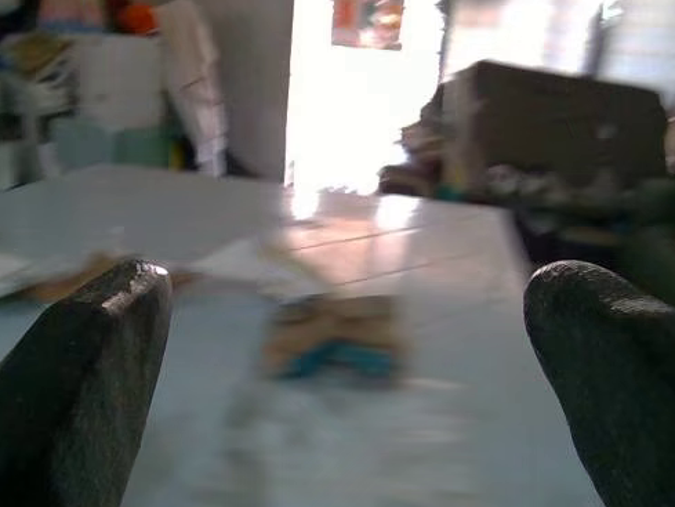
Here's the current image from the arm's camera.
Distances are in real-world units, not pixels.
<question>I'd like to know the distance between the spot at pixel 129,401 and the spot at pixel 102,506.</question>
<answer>1.4 centimeters</answer>
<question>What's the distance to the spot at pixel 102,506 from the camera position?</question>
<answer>6.7 centimeters</answer>
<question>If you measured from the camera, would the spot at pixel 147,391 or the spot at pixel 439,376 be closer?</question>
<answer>the spot at pixel 147,391</answer>
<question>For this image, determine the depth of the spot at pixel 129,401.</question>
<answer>7.6 centimeters</answer>
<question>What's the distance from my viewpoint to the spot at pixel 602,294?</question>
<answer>8.4 centimeters</answer>
